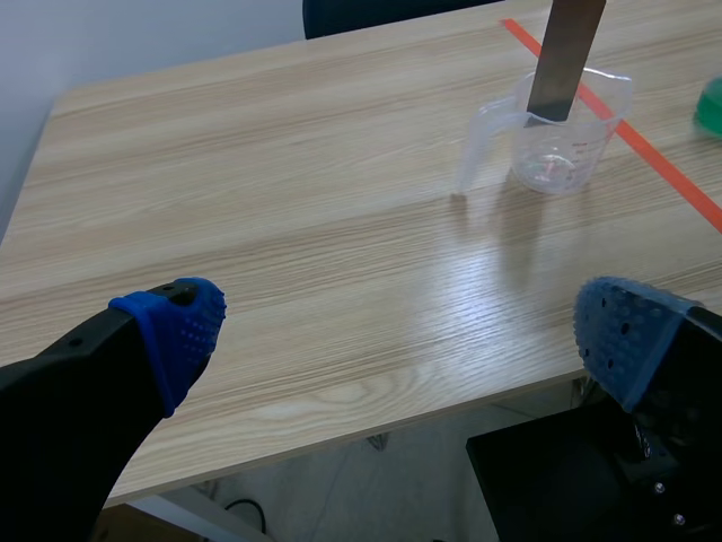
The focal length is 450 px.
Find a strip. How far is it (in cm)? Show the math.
Position in the image: (563, 51)
Opposite edges: (539, 54), (584, 69)
Size in pixels = sqrt((584 - 539)^2 + (69 - 54)^2) = 47 px
True size: about 3.8 cm
Depth = focal length * true size / size in pixels = 450 * 3.8 / 47 = 36.4 cm
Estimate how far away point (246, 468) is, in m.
0.297
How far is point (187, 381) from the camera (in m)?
0.100
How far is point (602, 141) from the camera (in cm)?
37.0
